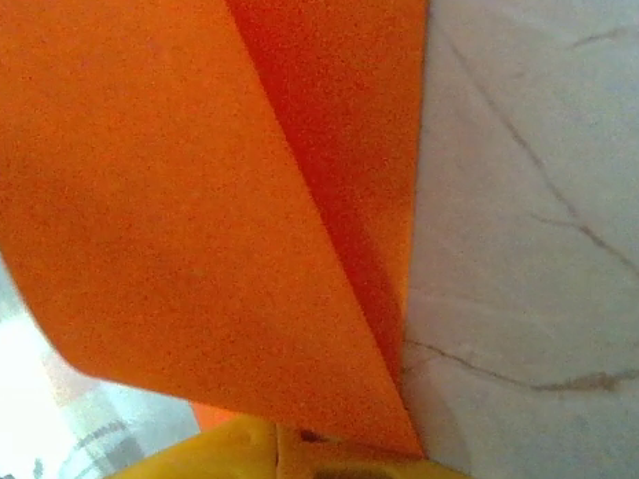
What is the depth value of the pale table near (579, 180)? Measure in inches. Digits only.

1.9

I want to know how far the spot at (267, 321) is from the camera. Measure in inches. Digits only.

2.6

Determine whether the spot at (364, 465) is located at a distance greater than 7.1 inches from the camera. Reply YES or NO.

NO

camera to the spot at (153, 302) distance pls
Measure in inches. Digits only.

2.6

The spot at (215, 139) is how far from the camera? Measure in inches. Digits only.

2.4

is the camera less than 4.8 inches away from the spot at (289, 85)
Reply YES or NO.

YES

